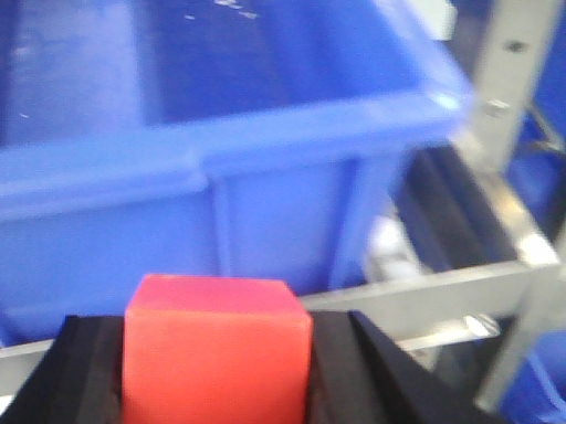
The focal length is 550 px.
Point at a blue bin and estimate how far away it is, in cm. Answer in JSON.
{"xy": [83, 124], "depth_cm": 48.1}
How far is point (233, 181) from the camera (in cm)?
25.5
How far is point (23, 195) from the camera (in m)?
0.215
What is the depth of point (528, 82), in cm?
43.2
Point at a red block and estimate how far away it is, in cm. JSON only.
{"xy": [218, 347], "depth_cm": 9.8}
